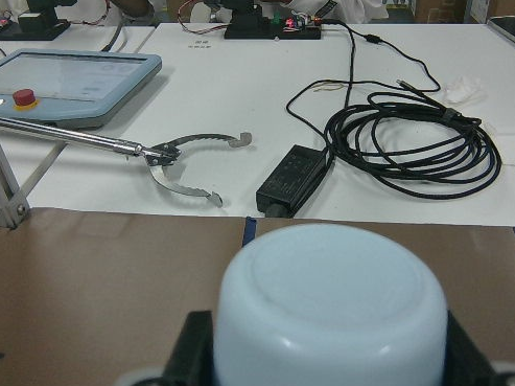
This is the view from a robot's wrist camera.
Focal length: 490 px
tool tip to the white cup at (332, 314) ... 4.5 centimeters
